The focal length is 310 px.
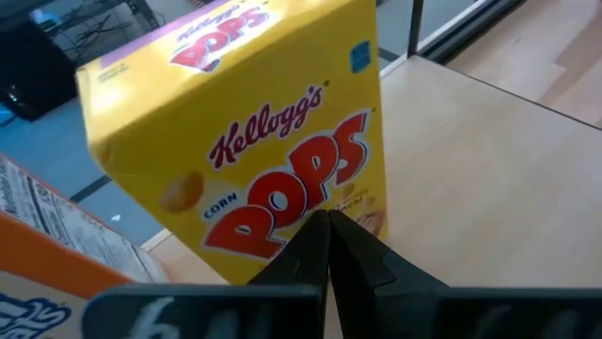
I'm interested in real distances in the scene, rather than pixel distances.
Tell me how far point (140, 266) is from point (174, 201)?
0.076m

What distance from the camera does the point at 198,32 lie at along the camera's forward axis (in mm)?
78

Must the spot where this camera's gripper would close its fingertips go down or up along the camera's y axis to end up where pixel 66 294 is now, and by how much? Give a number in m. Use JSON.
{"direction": "down", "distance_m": 0.019}

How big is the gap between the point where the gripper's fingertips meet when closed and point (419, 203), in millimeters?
80

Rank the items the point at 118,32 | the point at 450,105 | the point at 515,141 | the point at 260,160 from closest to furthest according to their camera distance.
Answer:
the point at 260,160 → the point at 515,141 → the point at 450,105 → the point at 118,32

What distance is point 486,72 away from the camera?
0.282m

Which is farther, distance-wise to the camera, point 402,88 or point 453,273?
point 402,88

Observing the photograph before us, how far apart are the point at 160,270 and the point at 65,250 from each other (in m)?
0.072

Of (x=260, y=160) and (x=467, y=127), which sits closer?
(x=260, y=160)

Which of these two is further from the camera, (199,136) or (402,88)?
(402,88)

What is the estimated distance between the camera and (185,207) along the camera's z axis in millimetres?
80

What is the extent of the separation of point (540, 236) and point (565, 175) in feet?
0.138

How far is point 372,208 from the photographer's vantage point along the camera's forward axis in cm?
12.7

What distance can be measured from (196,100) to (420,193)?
0.465 feet

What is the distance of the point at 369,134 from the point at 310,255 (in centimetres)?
4.7

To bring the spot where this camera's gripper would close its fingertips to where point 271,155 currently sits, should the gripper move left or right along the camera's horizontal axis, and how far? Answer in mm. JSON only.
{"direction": "left", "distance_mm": 19}

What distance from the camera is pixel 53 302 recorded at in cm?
9.1

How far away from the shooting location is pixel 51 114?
78.23 inches

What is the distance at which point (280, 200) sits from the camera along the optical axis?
0.313 ft

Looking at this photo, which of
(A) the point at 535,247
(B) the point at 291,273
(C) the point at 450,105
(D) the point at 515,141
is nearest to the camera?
(B) the point at 291,273

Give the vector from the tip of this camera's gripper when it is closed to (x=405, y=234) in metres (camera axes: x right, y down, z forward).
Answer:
(0.044, 0.013, 0.050)

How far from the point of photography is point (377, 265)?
0.220ft

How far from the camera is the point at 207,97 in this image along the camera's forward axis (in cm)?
6.6

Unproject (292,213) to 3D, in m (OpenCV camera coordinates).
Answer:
(-0.004, 0.014, 0.102)

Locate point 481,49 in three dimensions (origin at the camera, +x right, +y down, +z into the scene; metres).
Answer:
(0.179, -0.123, 0.303)

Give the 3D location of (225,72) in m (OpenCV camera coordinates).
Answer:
(-0.017, -0.021, 0.065)

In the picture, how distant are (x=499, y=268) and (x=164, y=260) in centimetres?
17.7
